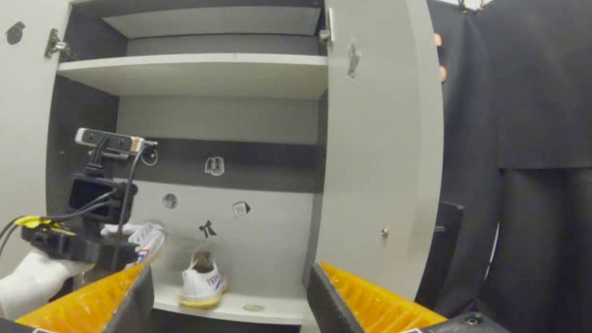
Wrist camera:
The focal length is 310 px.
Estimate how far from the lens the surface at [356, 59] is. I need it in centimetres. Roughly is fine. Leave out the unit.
28

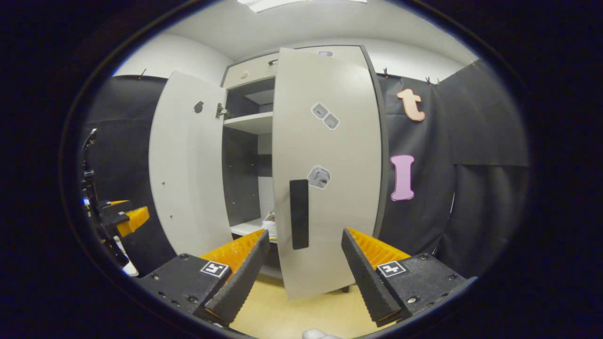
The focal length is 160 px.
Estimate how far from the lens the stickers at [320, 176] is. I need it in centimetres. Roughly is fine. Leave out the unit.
32

